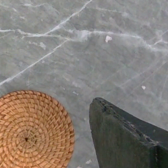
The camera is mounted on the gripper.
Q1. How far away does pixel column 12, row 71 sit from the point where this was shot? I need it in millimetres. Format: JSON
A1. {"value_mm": 301}

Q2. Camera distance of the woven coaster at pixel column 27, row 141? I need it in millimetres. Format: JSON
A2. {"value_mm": 299}

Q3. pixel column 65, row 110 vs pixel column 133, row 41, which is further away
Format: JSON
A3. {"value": "pixel column 133, row 41"}

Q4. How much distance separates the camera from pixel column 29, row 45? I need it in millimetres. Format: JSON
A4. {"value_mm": 312}

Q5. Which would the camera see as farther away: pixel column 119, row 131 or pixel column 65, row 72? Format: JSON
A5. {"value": "pixel column 65, row 72"}

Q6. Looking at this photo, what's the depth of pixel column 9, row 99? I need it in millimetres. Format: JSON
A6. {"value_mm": 294}

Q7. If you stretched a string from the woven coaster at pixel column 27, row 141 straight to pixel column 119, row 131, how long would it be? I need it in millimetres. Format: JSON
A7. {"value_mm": 207}

